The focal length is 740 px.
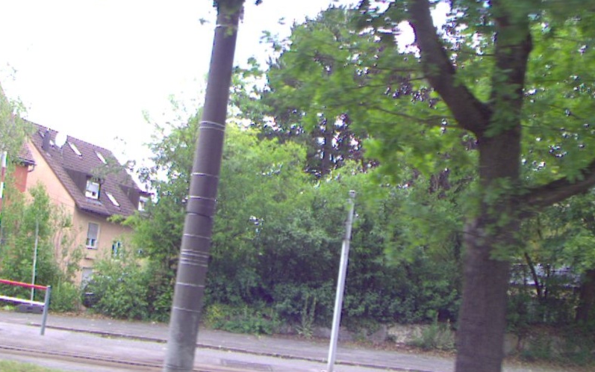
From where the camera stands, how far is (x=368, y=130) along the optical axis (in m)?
8.29

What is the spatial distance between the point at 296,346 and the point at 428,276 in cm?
643

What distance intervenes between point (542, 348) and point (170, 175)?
12847mm

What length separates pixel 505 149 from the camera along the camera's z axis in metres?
6.84

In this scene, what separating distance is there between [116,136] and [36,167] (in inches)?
1085

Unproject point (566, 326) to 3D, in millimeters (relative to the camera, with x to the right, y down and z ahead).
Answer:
(8771, 4459, 24699)

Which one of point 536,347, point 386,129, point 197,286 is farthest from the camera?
point 536,347

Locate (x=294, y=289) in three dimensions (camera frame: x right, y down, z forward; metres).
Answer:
(-0.12, 2.99, 21.93)

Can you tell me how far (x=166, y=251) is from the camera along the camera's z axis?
2194 centimetres

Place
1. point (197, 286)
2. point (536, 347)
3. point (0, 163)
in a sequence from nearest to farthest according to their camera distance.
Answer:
point (197, 286), point (0, 163), point (536, 347)

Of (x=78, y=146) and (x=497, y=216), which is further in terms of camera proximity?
(x=78, y=146)

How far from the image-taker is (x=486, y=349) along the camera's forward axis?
6.77m

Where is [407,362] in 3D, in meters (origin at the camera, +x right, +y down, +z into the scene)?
(2.77, 4.33, 18.72)

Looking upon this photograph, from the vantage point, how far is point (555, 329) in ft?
80.2

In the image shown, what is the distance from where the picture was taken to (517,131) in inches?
272

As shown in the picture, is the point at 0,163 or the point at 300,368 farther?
the point at 0,163

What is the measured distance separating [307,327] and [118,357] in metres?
10.8

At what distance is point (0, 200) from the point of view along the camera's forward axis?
1962cm

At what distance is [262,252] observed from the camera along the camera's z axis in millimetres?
22030

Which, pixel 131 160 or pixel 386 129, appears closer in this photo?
pixel 386 129

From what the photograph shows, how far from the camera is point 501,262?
678 cm

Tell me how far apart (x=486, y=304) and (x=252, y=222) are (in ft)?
52.1

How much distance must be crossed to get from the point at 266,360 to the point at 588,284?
44.3ft
